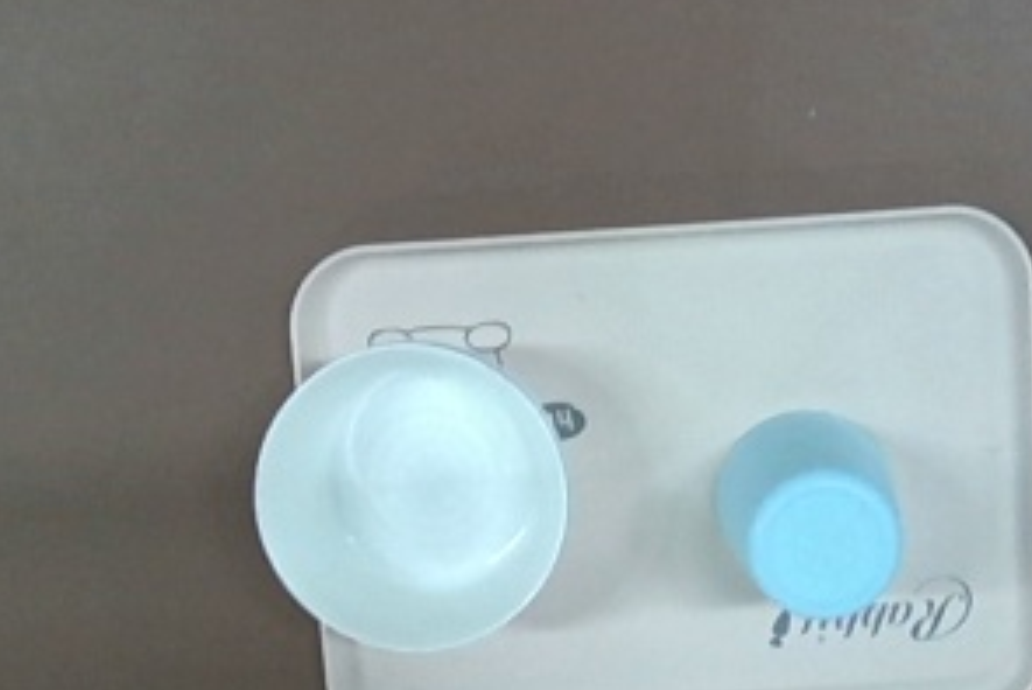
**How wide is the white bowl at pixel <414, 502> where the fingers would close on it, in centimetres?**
11.9cm.

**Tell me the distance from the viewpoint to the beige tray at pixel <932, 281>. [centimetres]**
55.9cm.

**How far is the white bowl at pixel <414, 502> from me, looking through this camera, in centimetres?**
55.6cm.

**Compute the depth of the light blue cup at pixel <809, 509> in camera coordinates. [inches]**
19.1in.

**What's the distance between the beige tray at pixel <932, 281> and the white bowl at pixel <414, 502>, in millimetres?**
231mm.

